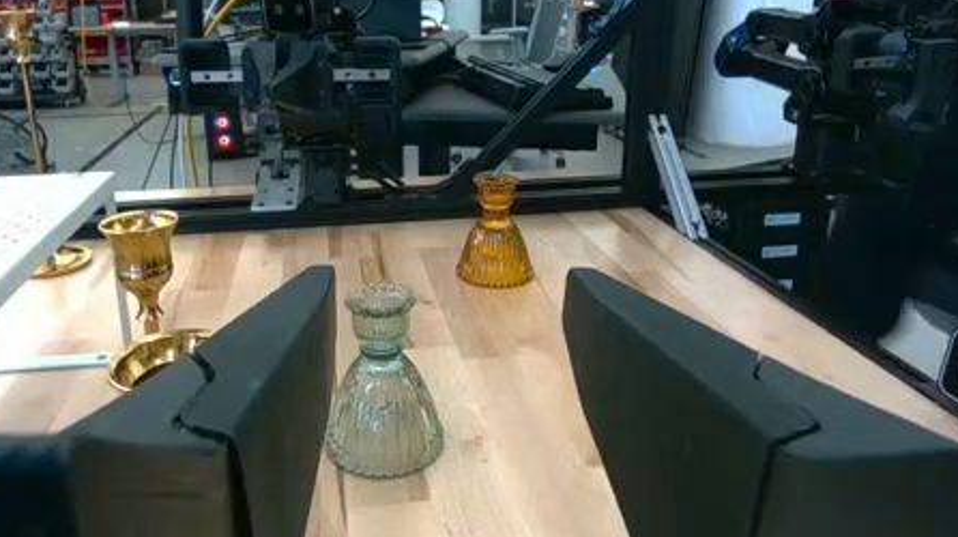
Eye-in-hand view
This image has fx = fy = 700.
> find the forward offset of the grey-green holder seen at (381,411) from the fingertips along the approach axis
around 22.1 cm
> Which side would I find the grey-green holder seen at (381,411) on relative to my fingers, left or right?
left
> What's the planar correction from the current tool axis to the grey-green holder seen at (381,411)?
left: 1.6 cm, then down: 20.0 cm
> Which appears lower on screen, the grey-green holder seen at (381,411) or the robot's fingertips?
the grey-green holder seen at (381,411)
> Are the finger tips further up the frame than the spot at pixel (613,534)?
yes
